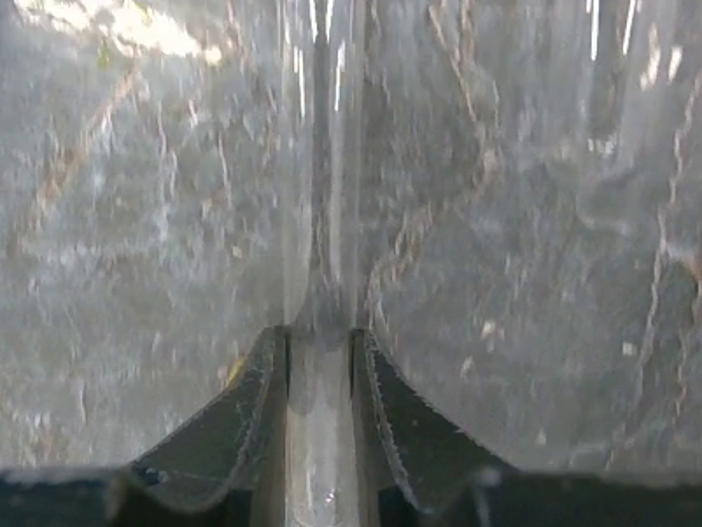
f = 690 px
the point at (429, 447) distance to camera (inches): 3.3
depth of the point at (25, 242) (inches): 5.7
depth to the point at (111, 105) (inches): 5.2
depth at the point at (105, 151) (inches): 5.4
